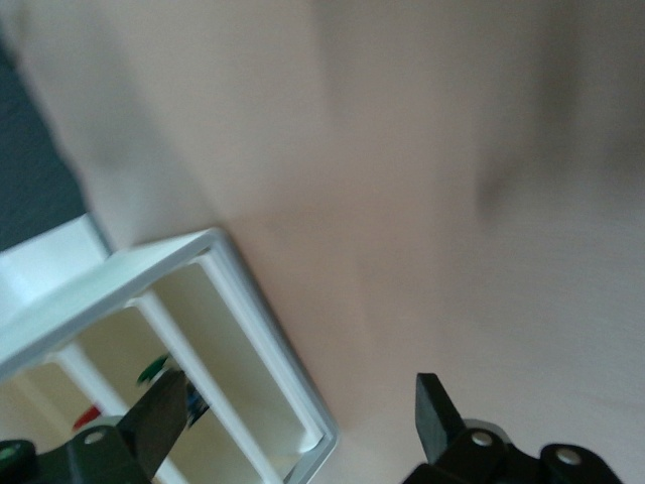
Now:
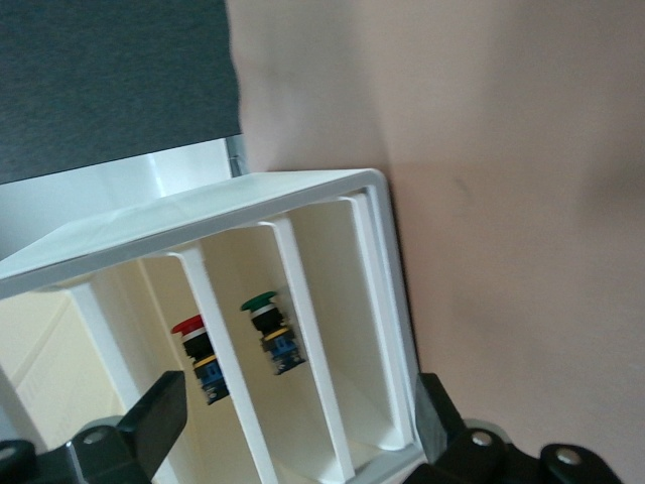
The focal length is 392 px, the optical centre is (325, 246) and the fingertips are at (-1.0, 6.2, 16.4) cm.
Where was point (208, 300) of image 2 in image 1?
[99, 387]
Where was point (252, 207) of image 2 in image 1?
[116, 291]
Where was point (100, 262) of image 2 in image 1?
out of view
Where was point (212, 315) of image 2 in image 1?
[107, 398]
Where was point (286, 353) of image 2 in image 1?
[192, 404]
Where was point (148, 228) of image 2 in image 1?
[17, 342]
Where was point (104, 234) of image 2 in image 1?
out of view
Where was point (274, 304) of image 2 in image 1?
[167, 365]
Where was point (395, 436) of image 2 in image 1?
[308, 437]
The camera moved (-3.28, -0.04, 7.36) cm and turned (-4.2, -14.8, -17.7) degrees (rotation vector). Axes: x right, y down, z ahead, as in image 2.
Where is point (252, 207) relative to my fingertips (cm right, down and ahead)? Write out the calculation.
In image 1: (116, 291)
Lens distortion: small, but the parallax is too slight for a reliable depth
Estimated depth ≈ 26.2 cm
Right of the camera = (x - centre x) · depth / focal length = (252 - 325) · 26.2 / 392 = -4.9 cm
Down from the camera = (y - centre y) · depth / focal length = (207 - 246) · 26.2 / 392 = -2.6 cm
From the fingertips = (right, down, depth) - fingertips = (-4.9, -2.6, 26.2) - (-1.0, 6.2, 16.4) = (-3.9, -8.8, 9.8) cm
Between the fingers? no
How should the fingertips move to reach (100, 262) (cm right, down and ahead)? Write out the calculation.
In image 1: out of view, so can't triangulate
Estimated depth ≈ 23.1 cm
Right of the camera ≈ -13.4 cm
Down from the camera ≈ 1.0 cm
From the fingertips = (right, down, depth) - fingertips = (-13.4, 1.0, 23.1) - (-1.0, 6.2, 16.4) = (-12.4, -5.2, 6.7) cm
Between the fingers? no
